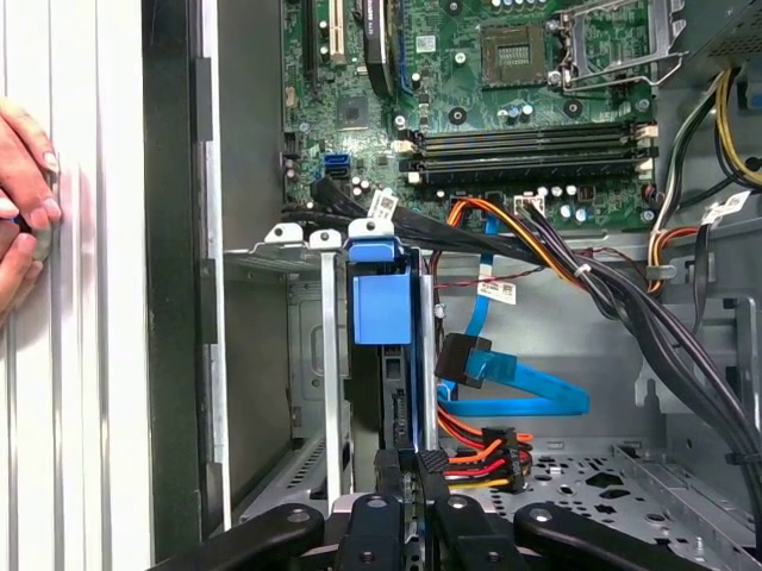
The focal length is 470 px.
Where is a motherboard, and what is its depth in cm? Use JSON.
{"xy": [435, 101], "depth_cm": 32.1}
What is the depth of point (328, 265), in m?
0.186
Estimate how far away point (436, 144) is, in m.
0.312
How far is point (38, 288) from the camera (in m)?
0.376
